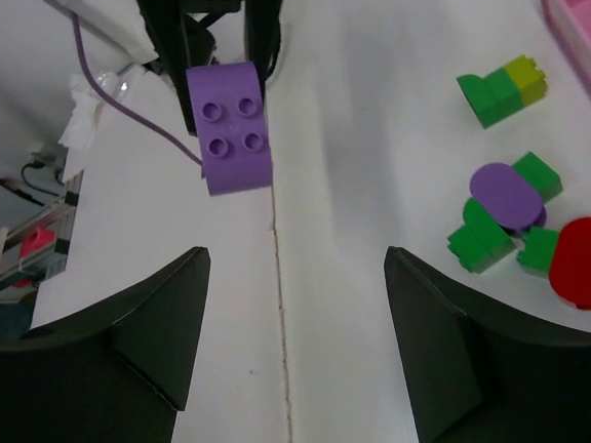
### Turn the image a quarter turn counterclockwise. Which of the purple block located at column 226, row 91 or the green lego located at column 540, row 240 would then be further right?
the green lego

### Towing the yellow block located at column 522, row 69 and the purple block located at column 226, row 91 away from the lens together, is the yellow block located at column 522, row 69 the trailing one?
no

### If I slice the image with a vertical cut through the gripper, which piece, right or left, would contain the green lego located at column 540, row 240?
right

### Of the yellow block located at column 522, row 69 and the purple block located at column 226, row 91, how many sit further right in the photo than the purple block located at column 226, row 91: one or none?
one

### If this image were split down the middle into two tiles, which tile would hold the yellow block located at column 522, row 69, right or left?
right

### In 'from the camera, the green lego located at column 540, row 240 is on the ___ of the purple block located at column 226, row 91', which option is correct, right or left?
right

